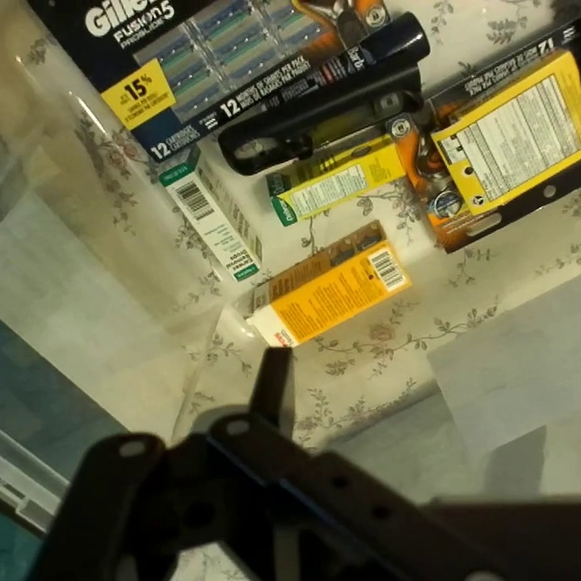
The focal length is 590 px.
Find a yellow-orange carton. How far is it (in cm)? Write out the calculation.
Position in the image: (341, 291)
Edges: (257, 328), (395, 252)
Size in pixels = √((395 − 257)² + (328 − 252)²) = 158 px
Actual size ≈ 13.4 cm
Depth = focal length × actual size / size in pixels = 590 × 13.4 / 158 = 50.0 cm
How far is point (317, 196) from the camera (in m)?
0.45
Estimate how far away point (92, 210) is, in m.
0.46
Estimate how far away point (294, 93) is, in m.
0.43
